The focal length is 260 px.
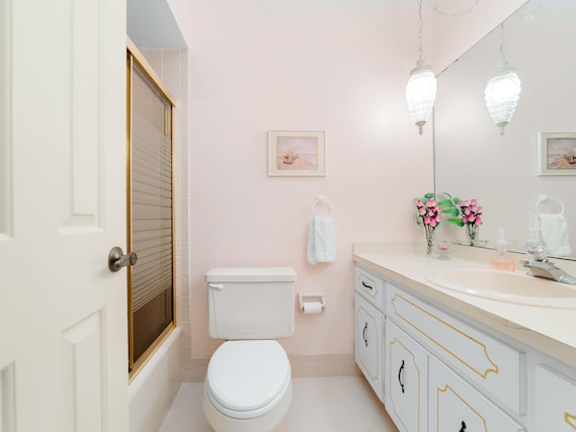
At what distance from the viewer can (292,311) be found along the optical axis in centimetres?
146

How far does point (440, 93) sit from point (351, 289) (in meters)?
1.42

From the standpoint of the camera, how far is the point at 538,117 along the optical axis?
1.18m

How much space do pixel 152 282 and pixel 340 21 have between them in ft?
6.38

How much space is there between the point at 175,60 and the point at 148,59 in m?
0.18

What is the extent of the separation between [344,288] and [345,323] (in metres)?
0.23

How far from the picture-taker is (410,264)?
1386mm

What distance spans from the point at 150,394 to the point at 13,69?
129 cm

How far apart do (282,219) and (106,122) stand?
115 centimetres

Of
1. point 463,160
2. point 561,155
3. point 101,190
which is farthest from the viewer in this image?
point 463,160

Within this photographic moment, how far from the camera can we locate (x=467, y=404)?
800 mm

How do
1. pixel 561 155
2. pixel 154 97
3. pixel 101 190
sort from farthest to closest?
pixel 154 97 > pixel 561 155 > pixel 101 190

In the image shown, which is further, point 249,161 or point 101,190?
point 249,161

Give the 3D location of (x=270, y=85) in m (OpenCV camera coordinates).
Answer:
(-0.11, -0.84, 1.67)

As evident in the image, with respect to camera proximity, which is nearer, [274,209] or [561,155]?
[561,155]

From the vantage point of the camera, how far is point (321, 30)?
1.71 meters

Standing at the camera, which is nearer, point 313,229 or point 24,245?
point 24,245

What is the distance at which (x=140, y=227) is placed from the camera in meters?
1.15

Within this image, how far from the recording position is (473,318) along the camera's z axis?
2.55ft

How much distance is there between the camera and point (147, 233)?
4.02 feet

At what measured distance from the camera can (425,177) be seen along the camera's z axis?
1.80 meters

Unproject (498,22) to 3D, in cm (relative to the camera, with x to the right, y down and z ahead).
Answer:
(106, -97, 137)

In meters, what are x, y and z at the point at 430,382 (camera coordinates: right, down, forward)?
(0.51, 0.60, 0.96)
